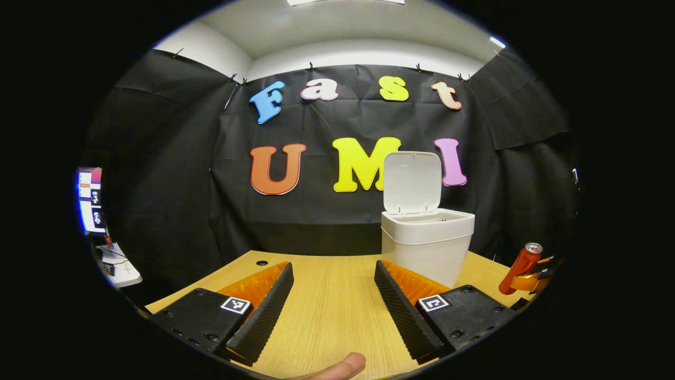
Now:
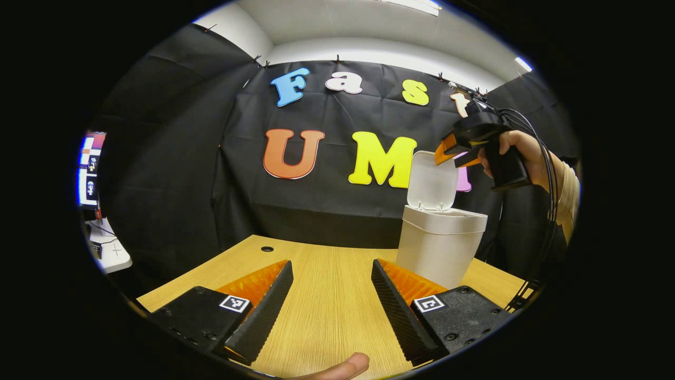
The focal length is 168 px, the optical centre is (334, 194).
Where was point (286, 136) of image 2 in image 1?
[269, 153]
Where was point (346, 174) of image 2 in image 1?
[331, 183]
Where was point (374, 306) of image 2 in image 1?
[356, 316]
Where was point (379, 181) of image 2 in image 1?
[366, 187]
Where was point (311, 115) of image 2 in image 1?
[290, 128]
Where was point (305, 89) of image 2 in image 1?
[282, 103]
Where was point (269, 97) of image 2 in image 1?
[249, 115]
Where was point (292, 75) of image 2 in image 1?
[268, 90]
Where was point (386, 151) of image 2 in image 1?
[368, 154]
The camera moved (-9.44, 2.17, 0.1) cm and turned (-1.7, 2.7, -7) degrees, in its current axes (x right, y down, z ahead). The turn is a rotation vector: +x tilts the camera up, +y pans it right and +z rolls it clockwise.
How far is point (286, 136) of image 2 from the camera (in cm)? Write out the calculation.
In image 1: (269, 153)
Lens distortion: too large to triangulate
Depth ≈ 73.3 cm
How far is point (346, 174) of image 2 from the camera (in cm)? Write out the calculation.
In image 1: (331, 183)
Lens distortion: small
Without the rotation = (331, 183) rotated by (1.7, -2.7, 7) degrees = (325, 177)
Shift in x = 325 − 346 = -21 px
Pixels from centre = 325 − 334 = -9 px
Depth = (focal length × move right − pixels from centre × move ahead) ÷ shift = (168 × (-9.44) − (-9) × 0.1) ÷ (-21) = (-1585.92 − (-0.9)) ÷ (-21) = -1585.02 ÷ (-21) = 75.5 cm
